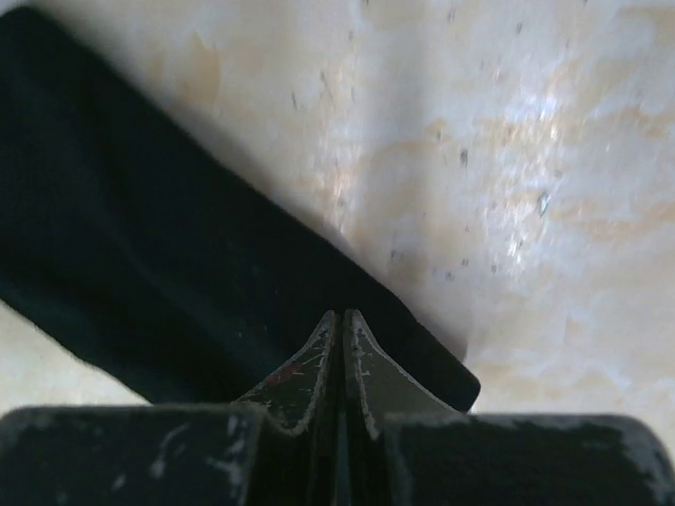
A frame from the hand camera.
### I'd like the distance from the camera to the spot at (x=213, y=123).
0.155 meters.

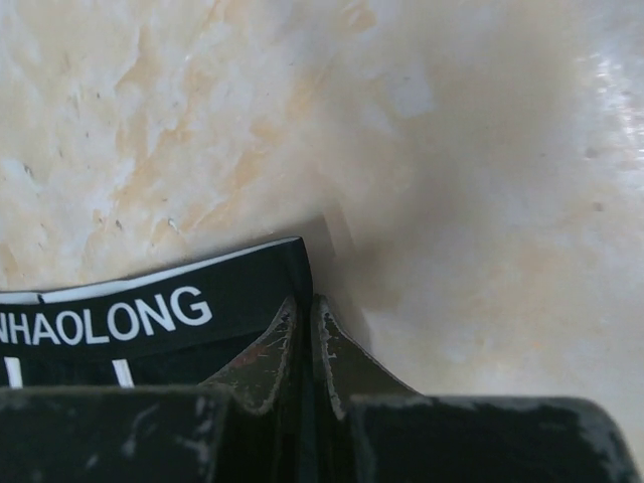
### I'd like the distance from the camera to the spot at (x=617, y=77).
0.107 meters.

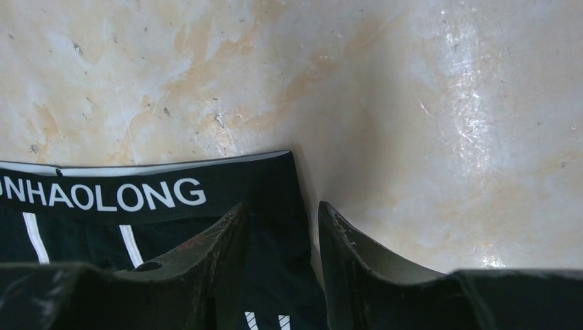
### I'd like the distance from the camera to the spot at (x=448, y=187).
0.130 meters.

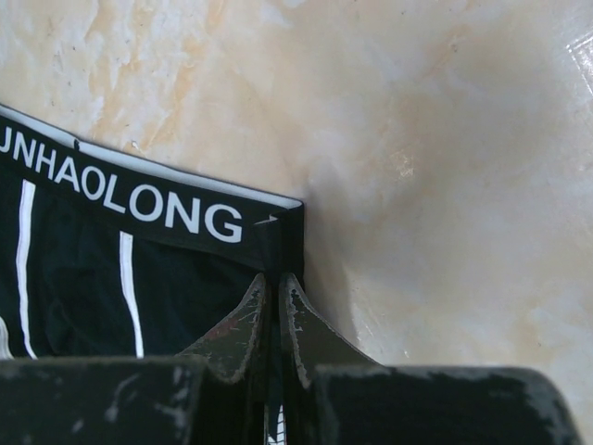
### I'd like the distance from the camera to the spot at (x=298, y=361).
0.072 meters.

